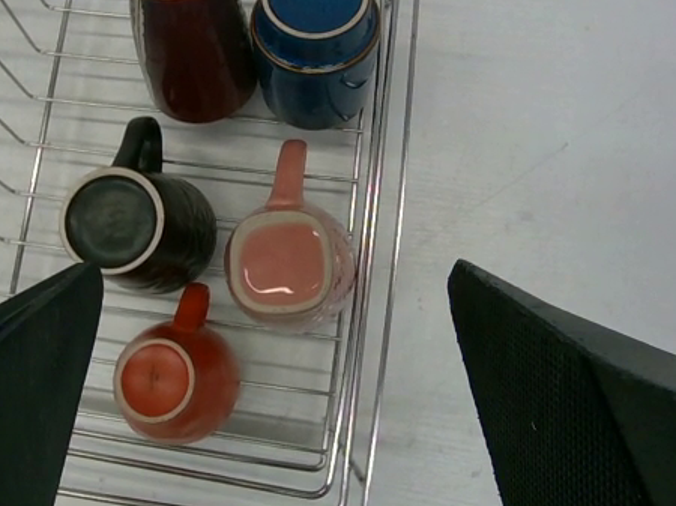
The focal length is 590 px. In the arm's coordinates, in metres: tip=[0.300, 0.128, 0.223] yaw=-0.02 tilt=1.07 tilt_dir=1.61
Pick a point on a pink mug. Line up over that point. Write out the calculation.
Pink mug: at (289, 262)
Going straight down, the gripper lands at: (300, 275)
Offset right in the picture ≈ -0.005 m
Offset up in the picture ≈ 0.006 m
Picture right, in the arm's axes = (cos(yaw), sin(yaw)) = (cos(-0.02), sin(-0.02)) = (1.000, -0.020)
Picture up, in the arm's axes = (-sin(yaw), cos(yaw)) = (0.020, 1.000)
Move = offset right × picture right + offset up × picture up = -0.005 × (1.000, -0.020) + 0.006 × (0.020, 1.000) = (-0.005, 0.006) m
Goal = tip + move = (0.300, 0.128) + (-0.005, 0.006) = (0.295, 0.134) m
Distance to move = √((-0.005)² + 0.006²) = 0.008 m
Lined up before the move (within 0.02 m)? 0.008 < 0.02, so yes
